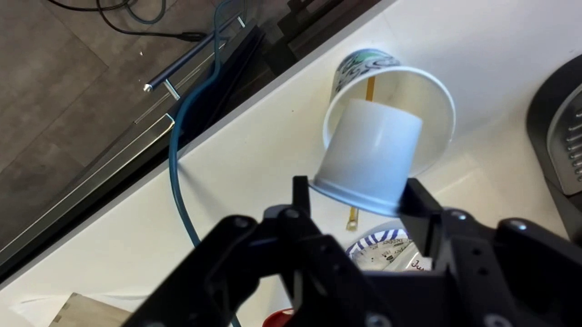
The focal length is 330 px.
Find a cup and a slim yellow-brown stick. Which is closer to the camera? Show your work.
Cup: pixel (364, 168), depth ≈ 14.8 cm
Slim yellow-brown stick: pixel (368, 92), depth ≈ 29.4 cm
Depths: 14.8 < 29.4
Answer: cup
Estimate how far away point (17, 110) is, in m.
1.245
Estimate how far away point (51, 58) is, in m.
1.141
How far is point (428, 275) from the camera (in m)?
0.097
